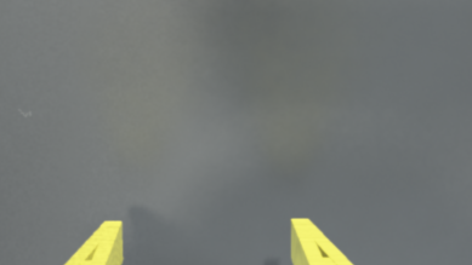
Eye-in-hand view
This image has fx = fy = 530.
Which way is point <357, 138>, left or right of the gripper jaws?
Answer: right
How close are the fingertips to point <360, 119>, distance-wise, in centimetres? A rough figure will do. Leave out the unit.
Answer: 5
